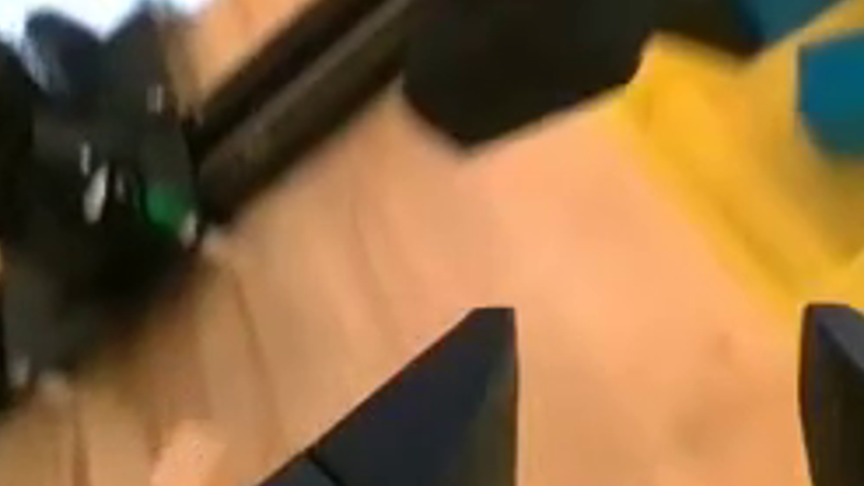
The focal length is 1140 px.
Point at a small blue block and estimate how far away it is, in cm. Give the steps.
Position in the image: (858, 99)
Endpoints: (847, 35), (861, 156)
Size in pixels = sqrt((861 - 847)^2 + (156 - 35)^2) = 122 px
Real size ≈ 4.0 cm
Depth = focal length * real size / size in pixels = 1140 * 4.0 / 122 = 37.4 cm
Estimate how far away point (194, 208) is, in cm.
52.6
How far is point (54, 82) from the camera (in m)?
0.59
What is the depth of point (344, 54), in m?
0.55
